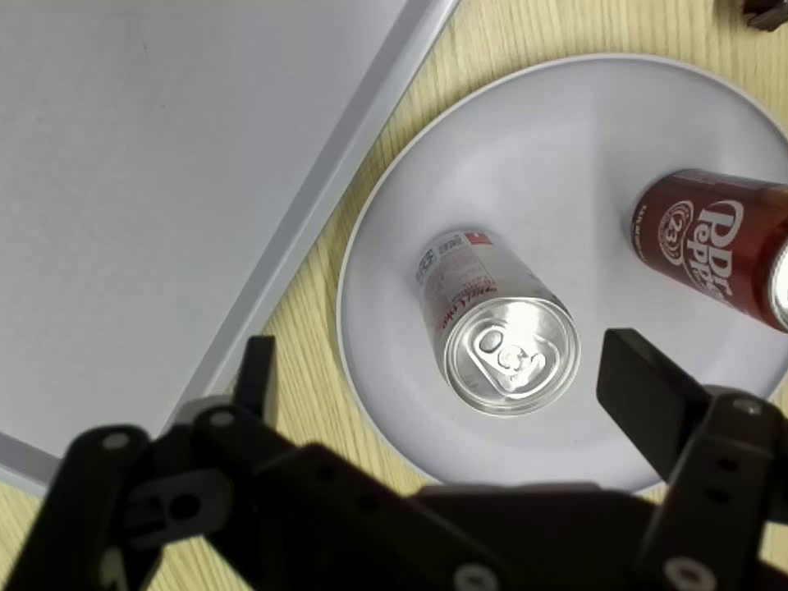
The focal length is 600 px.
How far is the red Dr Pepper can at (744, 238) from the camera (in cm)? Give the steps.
True span ≈ 5.8 cm
Edge pixels: (733, 307), (755, 179)
Apparent span = sqrt((755 - 733)^2 + (307 - 179)^2) = 130 px
Distance from the camera = focal length * true span / apparent span = 600 * 5.8 / 130 = 26.8 cm
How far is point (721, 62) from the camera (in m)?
0.303
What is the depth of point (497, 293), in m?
0.233
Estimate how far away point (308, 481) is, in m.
0.089
